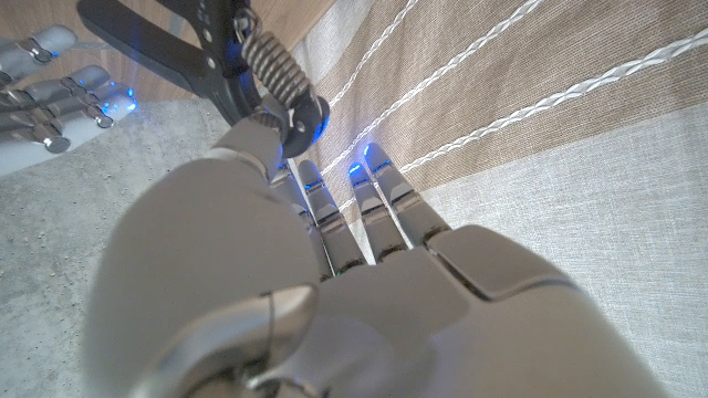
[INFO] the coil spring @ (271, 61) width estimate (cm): 1.5
